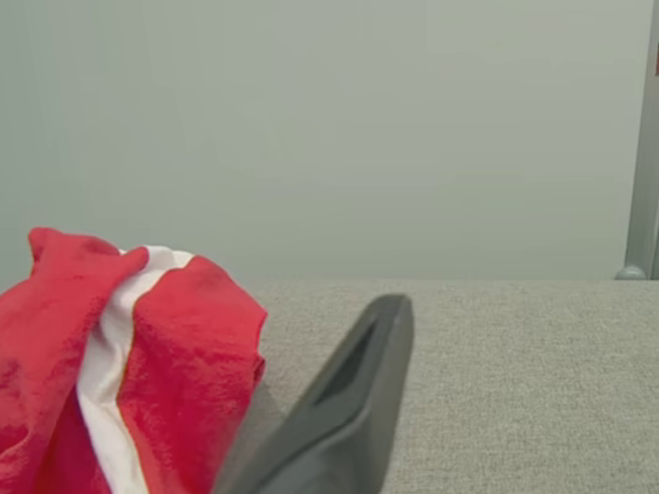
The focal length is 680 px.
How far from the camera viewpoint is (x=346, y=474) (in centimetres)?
8.1

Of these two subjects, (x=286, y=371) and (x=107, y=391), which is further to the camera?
(x=286, y=371)

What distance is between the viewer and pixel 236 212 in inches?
31.72

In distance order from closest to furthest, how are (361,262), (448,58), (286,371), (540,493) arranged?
1. (540,493)
2. (286,371)
3. (448,58)
4. (361,262)

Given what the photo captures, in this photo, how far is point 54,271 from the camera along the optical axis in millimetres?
289

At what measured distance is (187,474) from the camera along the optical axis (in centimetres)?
28.5

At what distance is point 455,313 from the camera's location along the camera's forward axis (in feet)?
1.396

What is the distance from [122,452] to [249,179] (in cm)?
55.0

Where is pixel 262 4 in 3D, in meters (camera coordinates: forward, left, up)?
(0.714, 0.060, 0.237)

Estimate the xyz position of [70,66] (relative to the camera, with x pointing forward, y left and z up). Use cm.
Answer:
(77.6, 25.0, 18.0)

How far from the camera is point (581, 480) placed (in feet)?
0.896

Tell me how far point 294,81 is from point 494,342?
43.7 cm

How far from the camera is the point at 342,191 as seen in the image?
773 mm

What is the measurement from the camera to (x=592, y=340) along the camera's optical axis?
37.4 cm

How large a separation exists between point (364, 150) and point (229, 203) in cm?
16.3

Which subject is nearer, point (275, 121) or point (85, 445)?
point (85, 445)

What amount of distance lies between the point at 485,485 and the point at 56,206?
0.679 meters

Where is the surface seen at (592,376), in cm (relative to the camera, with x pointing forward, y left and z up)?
(33.9, -13.9, -7.0)

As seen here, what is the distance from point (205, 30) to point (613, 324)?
0.521m

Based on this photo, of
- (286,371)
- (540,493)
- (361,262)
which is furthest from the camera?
(361,262)

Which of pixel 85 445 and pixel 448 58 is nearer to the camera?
pixel 85 445

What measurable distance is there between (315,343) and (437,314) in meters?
0.078

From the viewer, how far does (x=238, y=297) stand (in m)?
0.318
